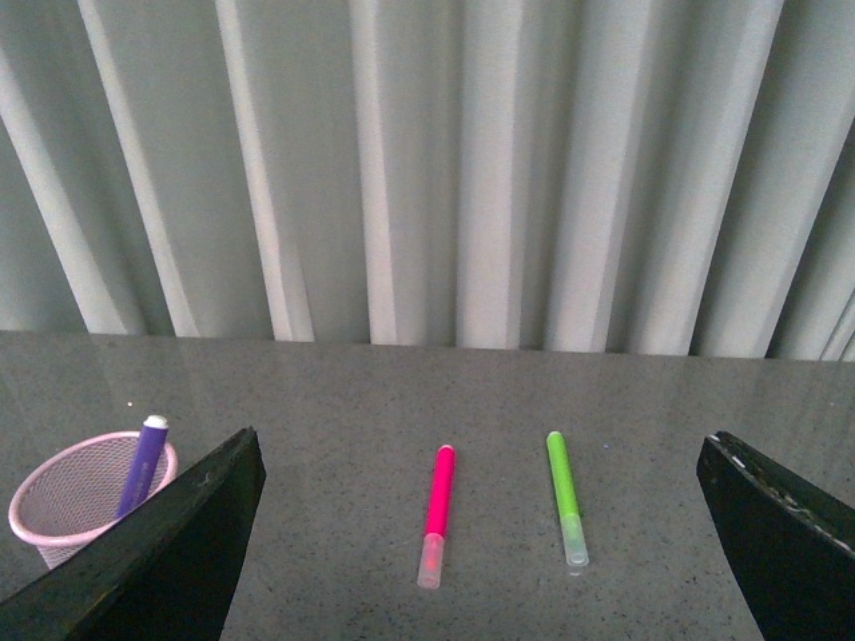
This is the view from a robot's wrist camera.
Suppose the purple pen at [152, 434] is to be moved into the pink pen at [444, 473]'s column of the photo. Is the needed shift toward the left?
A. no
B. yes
A

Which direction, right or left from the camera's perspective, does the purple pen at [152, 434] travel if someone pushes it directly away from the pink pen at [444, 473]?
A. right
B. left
B

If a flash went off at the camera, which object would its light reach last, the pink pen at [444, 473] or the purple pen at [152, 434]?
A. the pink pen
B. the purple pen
A

